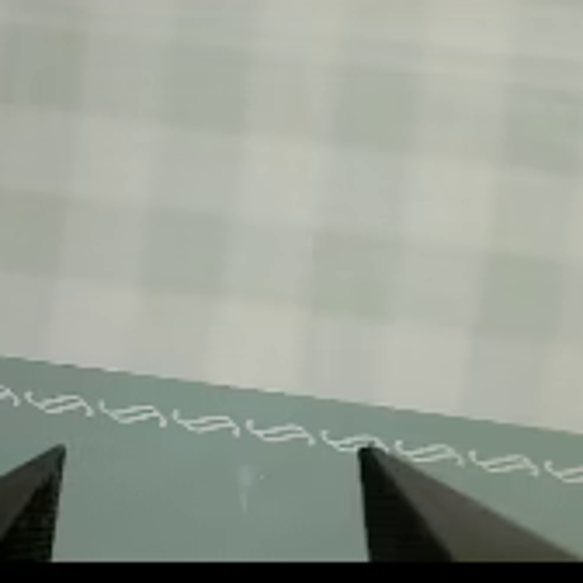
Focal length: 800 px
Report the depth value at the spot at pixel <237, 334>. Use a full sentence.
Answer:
The distance between the camera and the spot at pixel <237, 334> comes out to 14.6 in.
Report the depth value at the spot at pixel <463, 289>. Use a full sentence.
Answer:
The distance between the camera and the spot at pixel <463, 289> comes out to 15.0 in.
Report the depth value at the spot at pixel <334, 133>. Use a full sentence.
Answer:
The distance between the camera and the spot at pixel <334, 133> comes out to 14.9 in.
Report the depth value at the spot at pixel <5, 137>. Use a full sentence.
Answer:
The distance between the camera and the spot at pixel <5, 137> comes out to 14.4 in.
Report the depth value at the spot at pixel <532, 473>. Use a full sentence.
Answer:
The distance between the camera and the spot at pixel <532, 473> comes out to 14.9 in.
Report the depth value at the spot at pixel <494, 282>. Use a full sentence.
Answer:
The distance between the camera and the spot at pixel <494, 282> comes out to 15.0 in.
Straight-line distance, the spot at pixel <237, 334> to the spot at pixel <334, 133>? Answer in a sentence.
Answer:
The estimated distance from the spot at pixel <334, 133> to the spot at pixel <237, 334> is 4.1 in.
